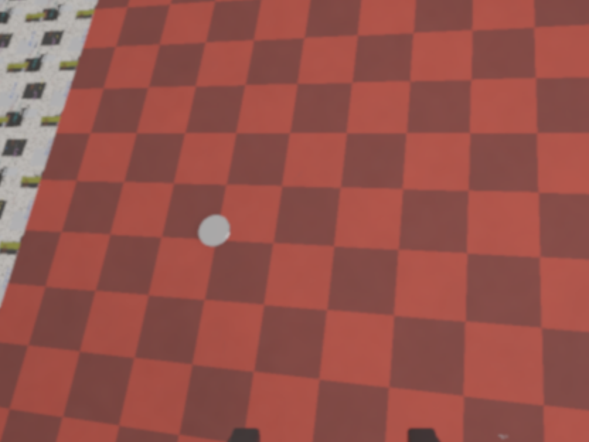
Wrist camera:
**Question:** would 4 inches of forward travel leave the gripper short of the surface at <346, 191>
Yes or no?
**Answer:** Yes.

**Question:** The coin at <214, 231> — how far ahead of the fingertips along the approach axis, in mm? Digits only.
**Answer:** 211

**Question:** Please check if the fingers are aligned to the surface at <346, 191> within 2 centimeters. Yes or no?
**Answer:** No.

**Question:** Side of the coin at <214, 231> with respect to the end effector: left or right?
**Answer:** left

